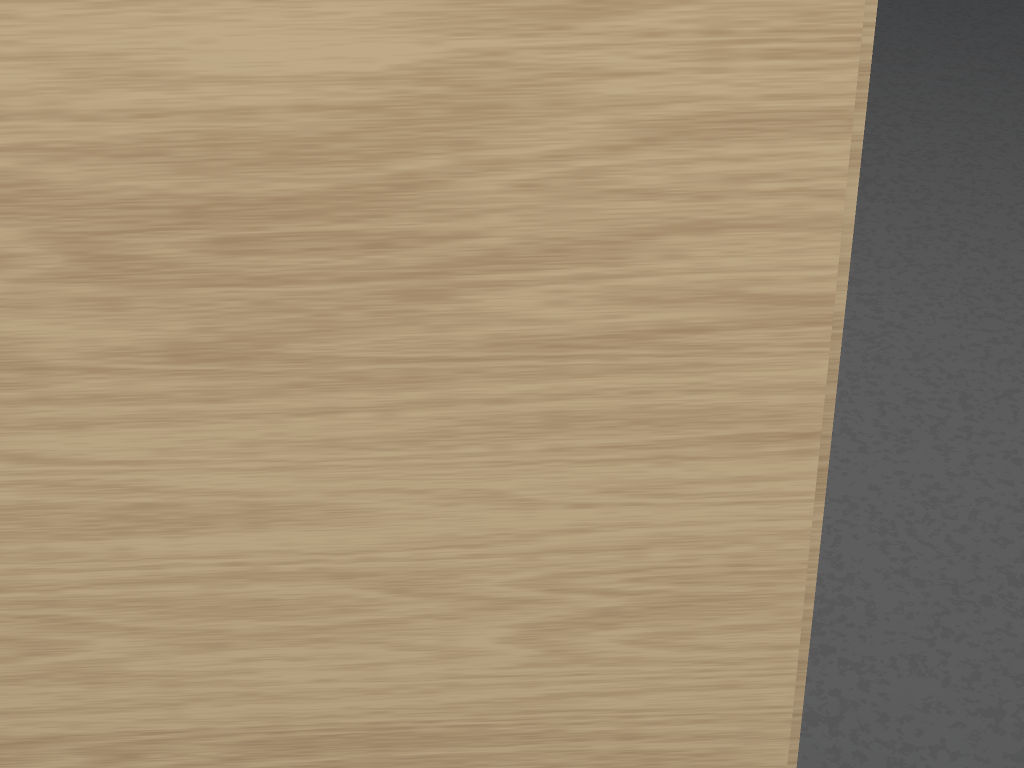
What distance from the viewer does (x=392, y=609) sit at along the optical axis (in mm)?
760

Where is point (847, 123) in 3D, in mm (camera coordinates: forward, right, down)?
(648, 129, -100)

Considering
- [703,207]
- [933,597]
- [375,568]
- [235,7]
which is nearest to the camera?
[235,7]

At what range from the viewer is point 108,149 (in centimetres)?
64.0

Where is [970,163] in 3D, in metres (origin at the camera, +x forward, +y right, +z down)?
(1.944, 0.529, -0.254)

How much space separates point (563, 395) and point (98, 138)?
0.214 m

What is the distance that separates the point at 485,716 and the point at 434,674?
36 mm

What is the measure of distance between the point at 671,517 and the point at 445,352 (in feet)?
0.427

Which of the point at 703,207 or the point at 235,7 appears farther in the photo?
the point at 703,207

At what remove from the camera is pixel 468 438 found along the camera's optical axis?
2.344 feet

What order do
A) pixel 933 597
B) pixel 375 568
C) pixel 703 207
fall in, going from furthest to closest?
pixel 933 597 > pixel 375 568 > pixel 703 207

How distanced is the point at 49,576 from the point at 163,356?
12.6 cm

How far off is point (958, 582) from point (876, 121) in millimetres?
915

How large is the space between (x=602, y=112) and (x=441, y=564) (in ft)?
0.730

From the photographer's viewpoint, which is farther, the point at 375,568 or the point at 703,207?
the point at 375,568

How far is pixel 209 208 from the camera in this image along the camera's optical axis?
654mm

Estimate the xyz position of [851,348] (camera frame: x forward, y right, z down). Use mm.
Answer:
(1582, 319, -33)

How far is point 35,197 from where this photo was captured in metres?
0.648

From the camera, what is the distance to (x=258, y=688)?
780mm

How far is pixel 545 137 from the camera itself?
645mm

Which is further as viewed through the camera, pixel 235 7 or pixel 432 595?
pixel 432 595

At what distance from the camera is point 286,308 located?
0.678 meters

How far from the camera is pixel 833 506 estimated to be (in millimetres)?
1364
